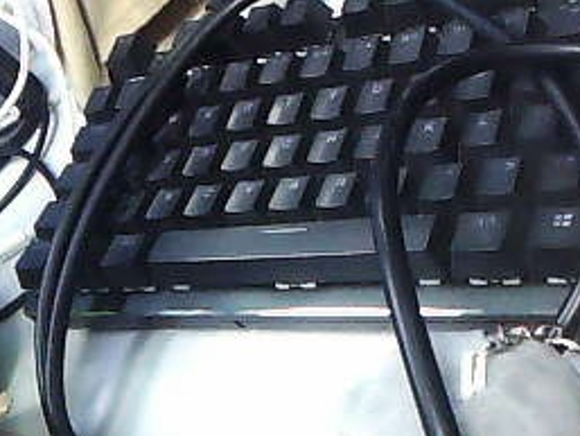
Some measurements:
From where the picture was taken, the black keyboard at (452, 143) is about 33 cm away.
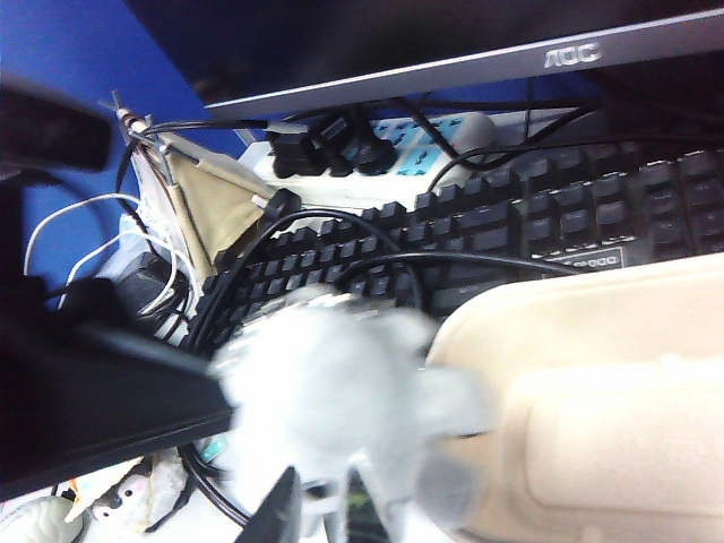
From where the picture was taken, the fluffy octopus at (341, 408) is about 15 cm away.
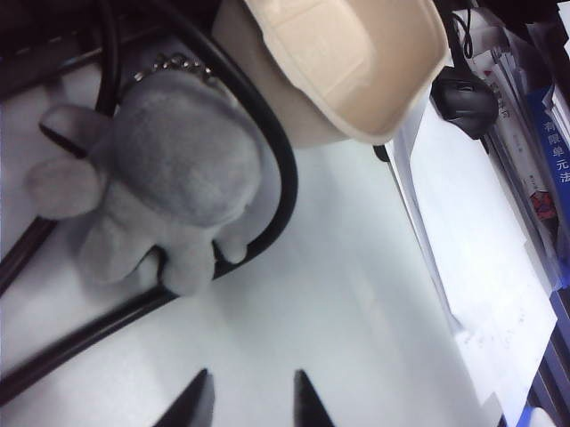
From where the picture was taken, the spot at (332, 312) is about 25 cm away.
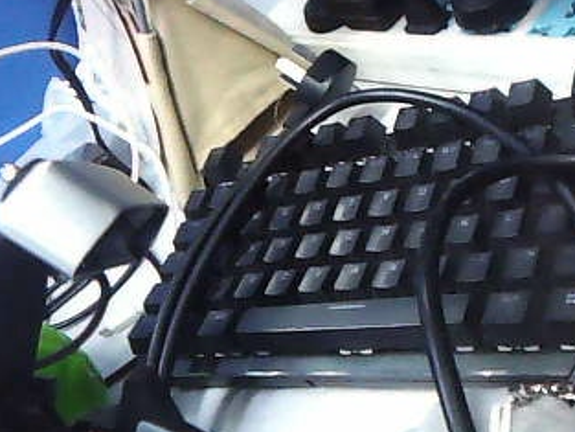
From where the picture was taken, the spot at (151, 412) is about 28 cm away.
